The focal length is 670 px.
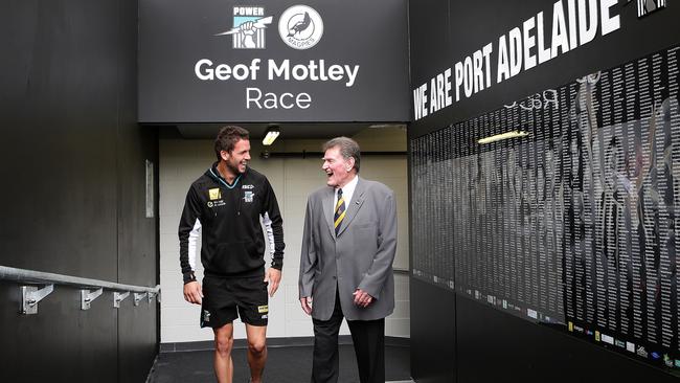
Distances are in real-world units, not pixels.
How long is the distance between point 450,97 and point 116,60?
197 centimetres

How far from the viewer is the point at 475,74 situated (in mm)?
3607

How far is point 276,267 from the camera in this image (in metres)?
3.88

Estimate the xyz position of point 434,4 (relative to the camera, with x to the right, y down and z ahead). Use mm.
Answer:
(618, -1219, 4359)

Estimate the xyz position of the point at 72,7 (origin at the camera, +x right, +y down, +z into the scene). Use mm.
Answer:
(-1075, -738, 2686)

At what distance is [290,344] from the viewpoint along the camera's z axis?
6652mm

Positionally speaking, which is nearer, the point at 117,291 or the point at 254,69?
the point at 117,291

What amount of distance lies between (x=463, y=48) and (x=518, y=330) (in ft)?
5.32

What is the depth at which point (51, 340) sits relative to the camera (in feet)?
7.29

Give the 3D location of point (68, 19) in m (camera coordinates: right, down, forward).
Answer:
(-1.06, -0.67, 2.60)

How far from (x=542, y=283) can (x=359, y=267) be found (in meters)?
0.92

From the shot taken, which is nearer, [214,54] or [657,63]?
[657,63]

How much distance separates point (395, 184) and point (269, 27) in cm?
247

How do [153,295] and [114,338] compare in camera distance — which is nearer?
[114,338]

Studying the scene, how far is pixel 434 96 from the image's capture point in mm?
4391

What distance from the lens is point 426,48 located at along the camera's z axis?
4.57 metres

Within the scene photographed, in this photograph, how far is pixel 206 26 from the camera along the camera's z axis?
16.2ft

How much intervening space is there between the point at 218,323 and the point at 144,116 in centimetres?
185

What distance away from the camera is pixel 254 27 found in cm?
498

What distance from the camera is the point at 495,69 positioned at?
335 centimetres

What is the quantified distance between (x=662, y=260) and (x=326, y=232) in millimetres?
1759

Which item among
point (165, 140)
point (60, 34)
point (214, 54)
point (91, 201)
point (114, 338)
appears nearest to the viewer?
point (60, 34)

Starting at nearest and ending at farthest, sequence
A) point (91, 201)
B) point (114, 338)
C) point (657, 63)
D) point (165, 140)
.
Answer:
point (657, 63), point (91, 201), point (114, 338), point (165, 140)
